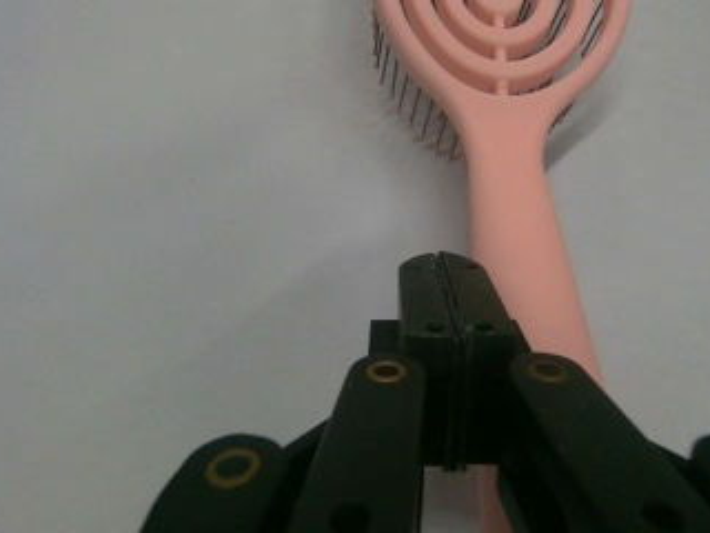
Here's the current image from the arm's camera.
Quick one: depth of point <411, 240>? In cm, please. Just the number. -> 13.9
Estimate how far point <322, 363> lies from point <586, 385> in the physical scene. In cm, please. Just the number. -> 7.7
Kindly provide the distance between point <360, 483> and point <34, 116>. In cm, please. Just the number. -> 16.6
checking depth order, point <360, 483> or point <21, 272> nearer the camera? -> point <360, 483>
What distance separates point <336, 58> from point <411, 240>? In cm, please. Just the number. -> 7.3
